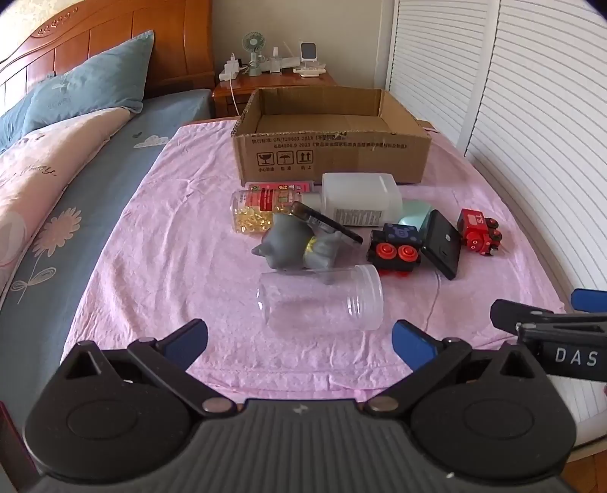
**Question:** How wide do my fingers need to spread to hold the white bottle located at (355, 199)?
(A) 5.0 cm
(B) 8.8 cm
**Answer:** B

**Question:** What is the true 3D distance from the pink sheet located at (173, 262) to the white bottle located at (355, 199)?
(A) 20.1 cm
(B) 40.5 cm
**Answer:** A

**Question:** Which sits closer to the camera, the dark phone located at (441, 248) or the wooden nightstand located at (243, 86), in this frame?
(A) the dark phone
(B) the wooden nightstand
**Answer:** A

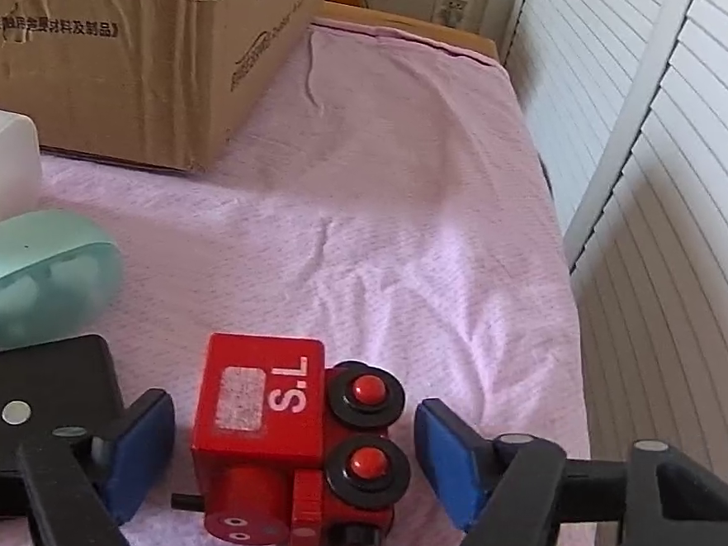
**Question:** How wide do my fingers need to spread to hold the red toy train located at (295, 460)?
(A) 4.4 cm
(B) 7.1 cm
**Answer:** A

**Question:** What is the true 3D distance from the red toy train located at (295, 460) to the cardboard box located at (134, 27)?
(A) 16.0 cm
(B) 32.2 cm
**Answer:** A

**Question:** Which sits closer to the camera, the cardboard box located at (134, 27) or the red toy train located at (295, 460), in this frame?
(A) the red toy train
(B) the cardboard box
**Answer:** A

